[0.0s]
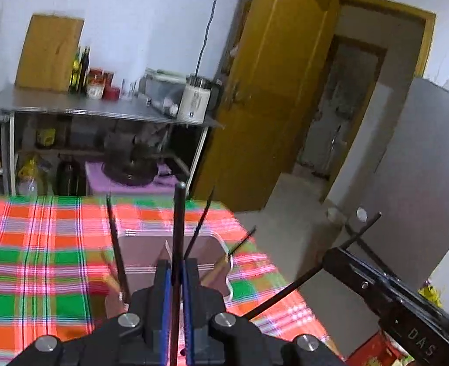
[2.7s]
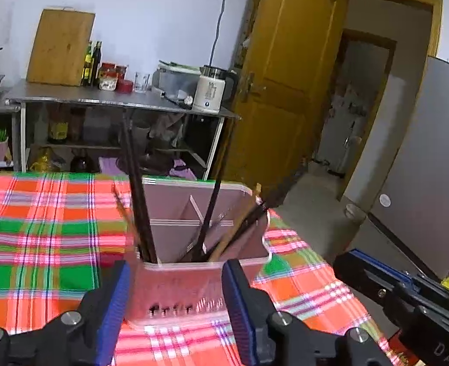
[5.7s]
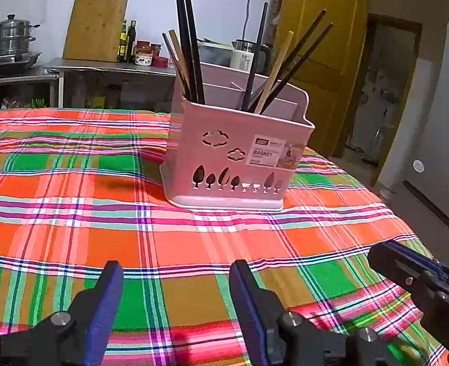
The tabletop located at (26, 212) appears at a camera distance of 0.19 metres.
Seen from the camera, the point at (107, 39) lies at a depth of 1.26 metres.
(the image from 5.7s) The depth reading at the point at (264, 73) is 1.40 metres.
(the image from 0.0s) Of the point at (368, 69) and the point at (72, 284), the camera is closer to the point at (72, 284).
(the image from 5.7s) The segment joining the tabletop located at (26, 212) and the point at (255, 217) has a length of 0.23 metres.
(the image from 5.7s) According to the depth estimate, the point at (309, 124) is 0.29 metres from the camera.
